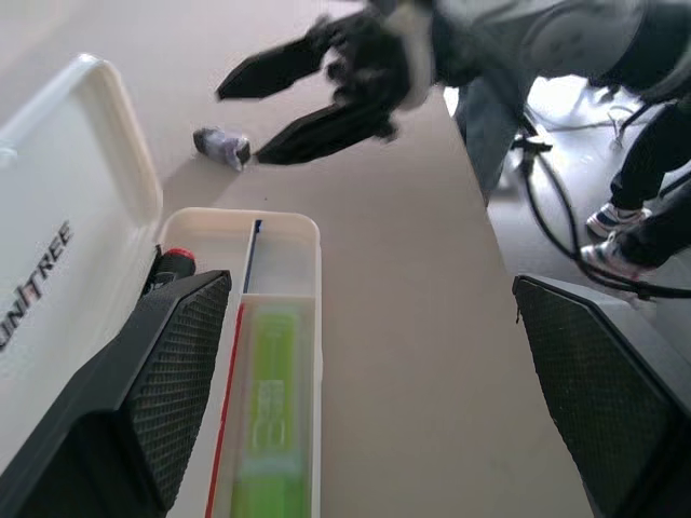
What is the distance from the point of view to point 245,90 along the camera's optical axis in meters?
0.283

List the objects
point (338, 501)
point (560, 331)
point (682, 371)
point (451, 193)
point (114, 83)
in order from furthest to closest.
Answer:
point (451, 193), point (114, 83), point (338, 501), point (560, 331), point (682, 371)

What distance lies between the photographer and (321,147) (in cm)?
25.3

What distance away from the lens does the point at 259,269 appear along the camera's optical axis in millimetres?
274

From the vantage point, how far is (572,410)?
0.254ft

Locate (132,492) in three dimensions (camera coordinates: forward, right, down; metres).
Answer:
(0.064, -0.032, 0.035)

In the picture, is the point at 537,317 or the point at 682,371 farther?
the point at 537,317

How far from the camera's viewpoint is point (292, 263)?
0.279 m

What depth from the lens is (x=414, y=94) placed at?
0.836 ft

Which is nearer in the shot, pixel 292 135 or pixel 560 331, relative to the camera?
pixel 560 331

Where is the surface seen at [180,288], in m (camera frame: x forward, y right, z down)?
(0.083, -0.032, 0.005)

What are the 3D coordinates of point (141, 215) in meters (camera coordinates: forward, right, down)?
(0.292, -0.140, -0.031)

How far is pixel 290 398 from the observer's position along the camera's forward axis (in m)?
0.210

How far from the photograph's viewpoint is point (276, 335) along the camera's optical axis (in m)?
0.236

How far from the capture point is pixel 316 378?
0.219m

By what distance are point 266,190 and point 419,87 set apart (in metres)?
0.146

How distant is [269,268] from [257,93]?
0.120 metres

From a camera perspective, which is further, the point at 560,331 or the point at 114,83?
the point at 114,83

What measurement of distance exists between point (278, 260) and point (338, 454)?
12.9 centimetres

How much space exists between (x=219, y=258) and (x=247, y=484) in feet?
0.469

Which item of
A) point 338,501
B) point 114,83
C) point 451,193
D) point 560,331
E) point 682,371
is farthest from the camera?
point 451,193

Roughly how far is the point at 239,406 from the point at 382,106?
18.4 centimetres

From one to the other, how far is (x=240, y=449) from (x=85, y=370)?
0.150 metres
